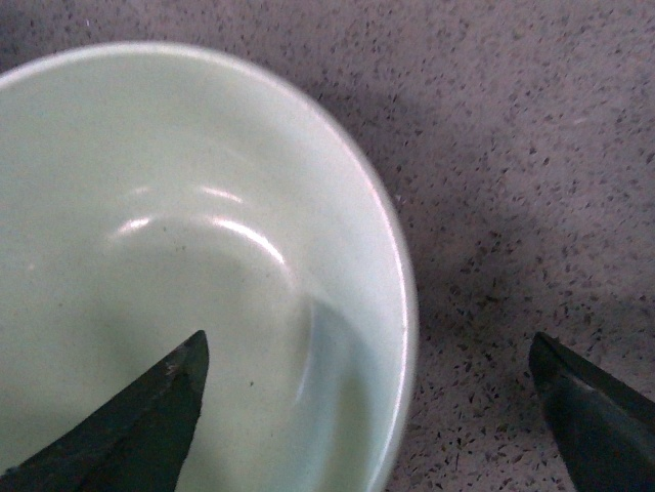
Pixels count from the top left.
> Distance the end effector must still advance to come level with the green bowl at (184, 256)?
Roughly 40 millimeters.
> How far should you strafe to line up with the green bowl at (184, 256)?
55 millimeters to the left or so.
